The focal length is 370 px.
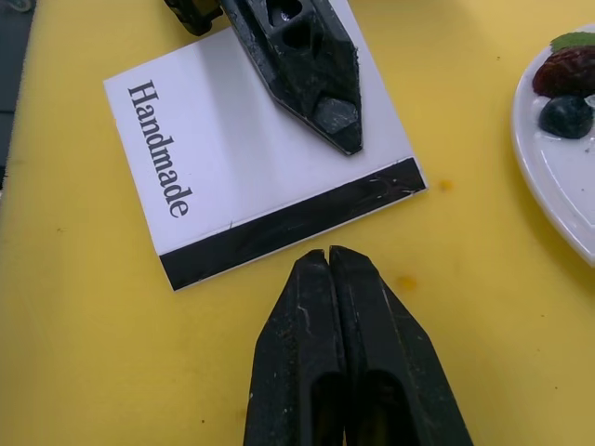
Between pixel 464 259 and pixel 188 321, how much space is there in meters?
0.086

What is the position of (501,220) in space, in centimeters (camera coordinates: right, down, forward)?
(6.5, 0.1, 11.8)

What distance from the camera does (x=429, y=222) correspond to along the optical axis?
0.115m

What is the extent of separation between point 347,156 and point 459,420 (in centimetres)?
7.9

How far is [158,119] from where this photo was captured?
123mm

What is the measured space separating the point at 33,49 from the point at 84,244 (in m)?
0.100

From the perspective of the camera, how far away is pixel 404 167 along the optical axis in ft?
0.381

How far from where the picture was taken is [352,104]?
11.0 centimetres

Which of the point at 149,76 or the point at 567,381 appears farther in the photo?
the point at 149,76

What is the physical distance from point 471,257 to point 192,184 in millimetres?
90

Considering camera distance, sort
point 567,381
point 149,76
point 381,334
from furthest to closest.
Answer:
point 149,76 > point 567,381 > point 381,334

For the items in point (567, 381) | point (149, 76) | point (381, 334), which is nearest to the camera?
point (381, 334)

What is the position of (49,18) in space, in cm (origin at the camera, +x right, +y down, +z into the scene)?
(-11.5, -9.2, 16.5)

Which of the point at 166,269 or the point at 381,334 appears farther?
the point at 166,269

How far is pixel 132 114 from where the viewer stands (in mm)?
125

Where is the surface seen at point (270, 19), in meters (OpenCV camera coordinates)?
(-0.009, -0.059, 0.107)

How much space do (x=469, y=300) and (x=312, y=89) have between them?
7.8cm

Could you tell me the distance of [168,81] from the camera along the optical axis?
127 mm

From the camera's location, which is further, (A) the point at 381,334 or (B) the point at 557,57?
(B) the point at 557,57

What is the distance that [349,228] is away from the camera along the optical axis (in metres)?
0.112

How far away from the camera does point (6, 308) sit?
11.5 centimetres

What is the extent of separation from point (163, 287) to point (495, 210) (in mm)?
109

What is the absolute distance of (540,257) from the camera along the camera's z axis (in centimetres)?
11.3
